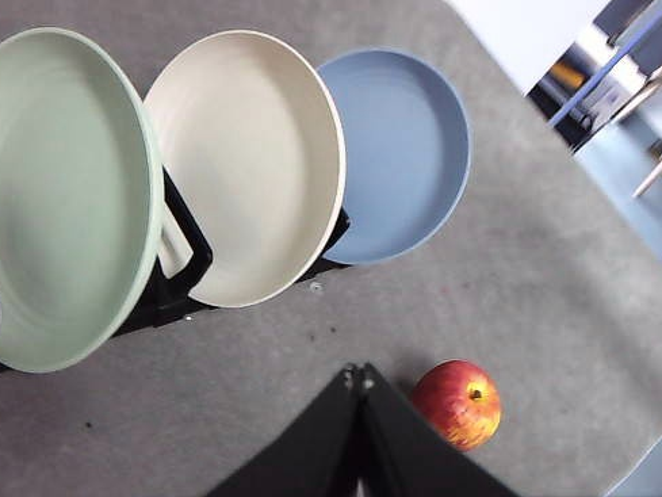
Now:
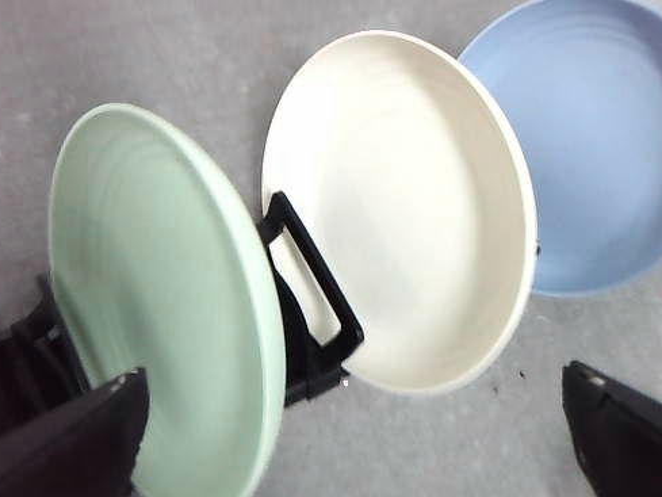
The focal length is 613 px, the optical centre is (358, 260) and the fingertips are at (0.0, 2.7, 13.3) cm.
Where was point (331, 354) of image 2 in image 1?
[181, 280]
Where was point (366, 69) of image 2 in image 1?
[227, 64]
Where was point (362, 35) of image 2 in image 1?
[228, 34]
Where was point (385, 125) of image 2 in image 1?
[240, 105]
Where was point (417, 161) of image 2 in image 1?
[264, 132]
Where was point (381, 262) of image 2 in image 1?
[228, 213]
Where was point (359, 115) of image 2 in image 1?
[220, 97]
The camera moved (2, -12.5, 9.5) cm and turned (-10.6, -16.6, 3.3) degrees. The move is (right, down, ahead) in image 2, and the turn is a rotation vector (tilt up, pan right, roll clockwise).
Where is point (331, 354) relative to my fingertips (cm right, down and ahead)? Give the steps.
Same point in image 1: (181, 280)
Lens distortion: small
Corrected for the turn = (181, 280) rotated by (10.6, 16.6, -3.3) degrees = (361, 171)
Parallax in y = 171 - 354 = -183 px
Pixels from centre = 171 - 260 = -89 px
Depth = (focal length * move down - pixels from centre * move ahead) / parallax = (613 * (-12.5) - (-89) * 9.5) / (-183) = (-7662.5 - (-845.5)) / (-183) = -6817 / (-183) = 37.3 cm
Right of the camera = (x - centre x) * depth / focal length = (331 - 358) * 37.3 / 613 = -1.6 cm
Down from the camera = (y - centre y) * depth / focal length = (354 - 260) * 37.3 / 613 = 5.7 cm
Offset = (right, down, depth) - fingertips = (-1.6, 5.7, 37.3) - (0.0, 2.7, 13.3) = (-1.6, 3.0, 24.0) cm
Would the fingertips close on that exact spot? no
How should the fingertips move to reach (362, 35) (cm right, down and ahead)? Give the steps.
Same point in image 1: (228, 34)
Lens distortion: small
Corrected for the turn = (228, 34) rotated by (10.6, 16.6, -3.3) degrees = (387, -96)
Parallax in y = -96 - 35 = -131 px
Pixels from centre = -96 - 260 = -356 px
Depth = (focal length * move down - pixels from centre * move ahead) / parallax = (613 * (-12.5) - (-356) * 9.5) / (-131) = (-7662.5 - (-3382)) / (-131) = -4280.5 / (-131) = 32.7 cm
Right of the camera = (x - centre x) * depth / focal length = (362 - 358) * 32.7 / 613 = 0.2 cm
Down from the camera = (y - centre y) * depth / focal length = (35 - 260) * 32.7 / 613 = -12.0 cm
Offset = (right, down, depth) - fingertips = (0.2, -12.0, 32.7) - (0.0, 2.7, 13.3) = (0.2, -14.7, 19.4) cm
Would the fingertips close on that exact spot? no
